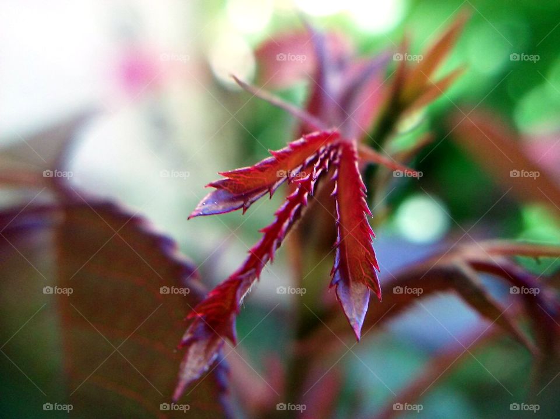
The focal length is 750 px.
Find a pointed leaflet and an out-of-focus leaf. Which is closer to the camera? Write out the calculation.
Pointed leaflet: at (240, 283), depth ≈ 4.8 cm
Out-of-focus leaf: at (293, 57), depth ≈ 9.4 cm
Compare the depths: 4.8 < 9.4
Closer: pointed leaflet
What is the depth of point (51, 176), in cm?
6.8
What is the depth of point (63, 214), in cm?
6.3
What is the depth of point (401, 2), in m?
0.113
